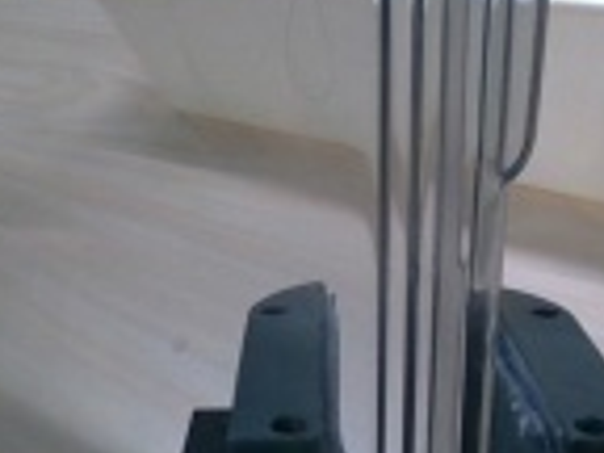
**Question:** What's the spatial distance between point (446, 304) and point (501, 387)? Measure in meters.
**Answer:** 0.012 m

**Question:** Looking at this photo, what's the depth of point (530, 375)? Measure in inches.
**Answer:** 3.4 in

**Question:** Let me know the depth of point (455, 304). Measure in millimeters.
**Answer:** 84 mm

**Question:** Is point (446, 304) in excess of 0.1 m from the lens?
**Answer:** nope

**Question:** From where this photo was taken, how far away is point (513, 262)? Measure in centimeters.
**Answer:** 26.8 cm

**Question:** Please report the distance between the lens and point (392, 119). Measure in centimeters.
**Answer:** 8.1 cm

